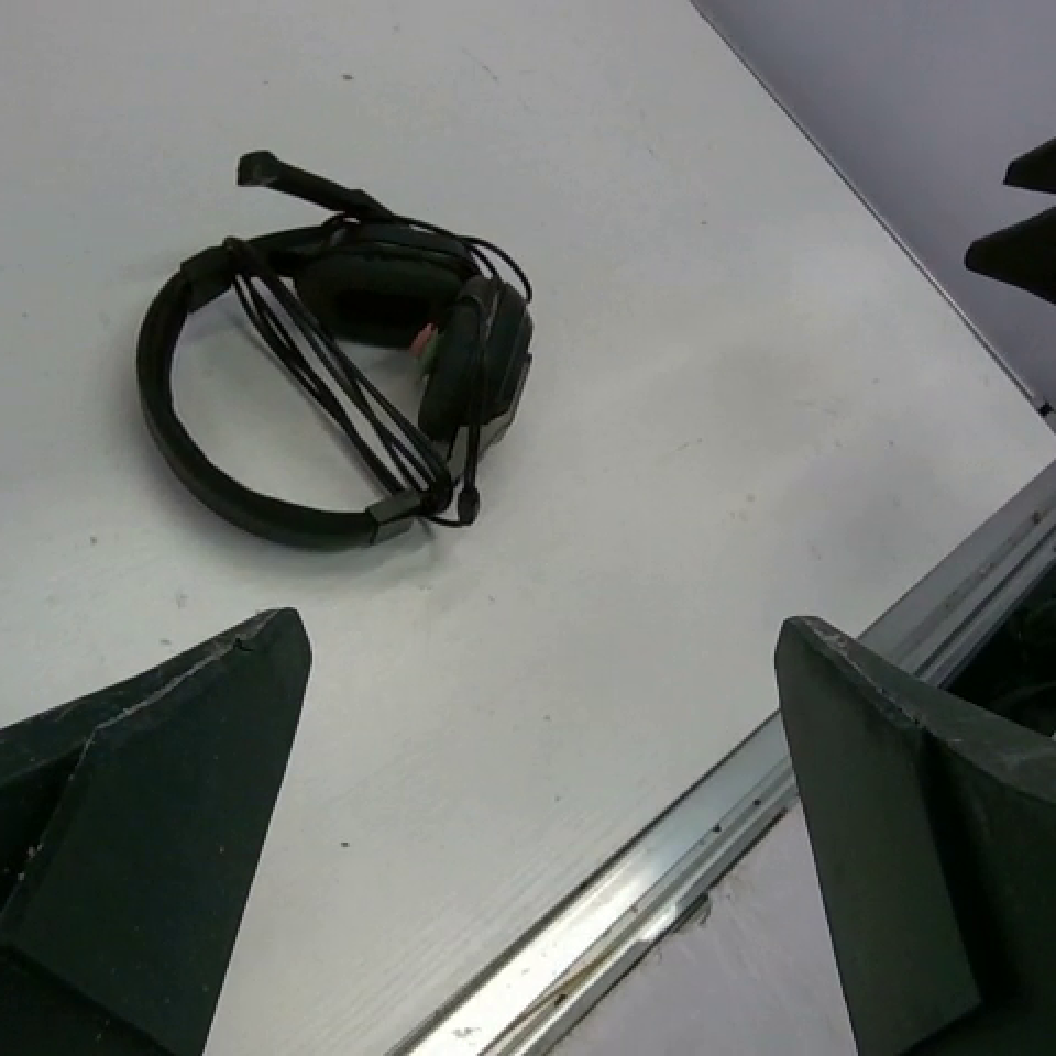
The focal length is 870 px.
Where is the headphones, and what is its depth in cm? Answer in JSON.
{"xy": [392, 280], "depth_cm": 42.5}
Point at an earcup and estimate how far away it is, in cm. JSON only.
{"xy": [460, 394], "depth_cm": 41.5}
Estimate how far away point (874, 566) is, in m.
0.555
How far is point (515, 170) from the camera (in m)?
0.585
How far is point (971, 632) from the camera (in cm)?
56.0
